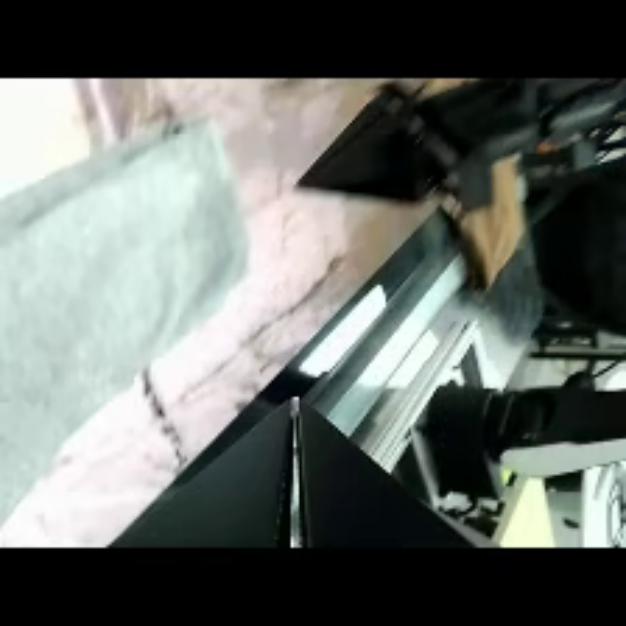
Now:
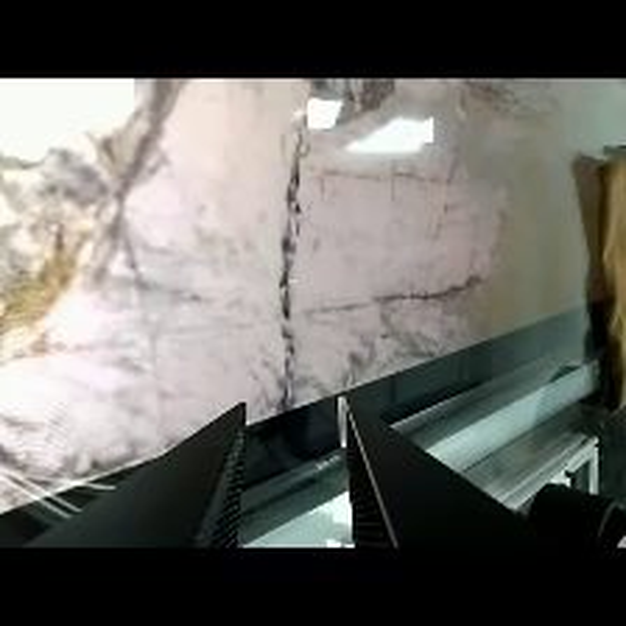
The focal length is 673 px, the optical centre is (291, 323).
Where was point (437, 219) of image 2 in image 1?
[279, 238]
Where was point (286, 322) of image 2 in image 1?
[163, 421]
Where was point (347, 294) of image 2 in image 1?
[214, 359]
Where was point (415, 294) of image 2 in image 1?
[280, 315]
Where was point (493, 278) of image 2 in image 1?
[352, 249]
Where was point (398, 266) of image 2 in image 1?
[254, 304]
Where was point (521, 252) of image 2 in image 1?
[374, 208]
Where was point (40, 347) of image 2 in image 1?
out of view
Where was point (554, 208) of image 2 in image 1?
hidden
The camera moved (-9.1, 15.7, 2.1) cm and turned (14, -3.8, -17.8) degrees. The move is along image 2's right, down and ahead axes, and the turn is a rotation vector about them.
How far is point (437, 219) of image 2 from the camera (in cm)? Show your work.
In image 1: (279, 238)
Lens distortion: small
Corrected for the turn = (279, 238) rotated by (-14, 3.8, 17.8) degrees = (324, 408)
Disparity in y = 408 - 219 = 189 px
Pixels from centre = 408 - 323 = 85 px
Depth = (focal length · move down - pixels from centre · move ahead) / disparity = (673 · 15.7 - 85 · 2.1) / 189 = (10566.1 - 178.5) / 189 = 10387.6 / 189 = 55.0 cm
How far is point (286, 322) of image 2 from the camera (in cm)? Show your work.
In image 1: (163, 421)
Lens distortion: small
Corrected for the turn = (163, 421) rotated by (-14, 3.8, 17.8) degrees = (151, 553)
Disparity in y = 553 - 322 = 231 px
Pixels from centre = 553 - 323 = 230 px
Depth = (focal length · move down - pixels from centre · move ahead) / disparity = (673 · 15.7 - 230 · 2.1) / 231 = (10566.1 - 483) / 231 = 10083.1 / 231 = 43.6 cm
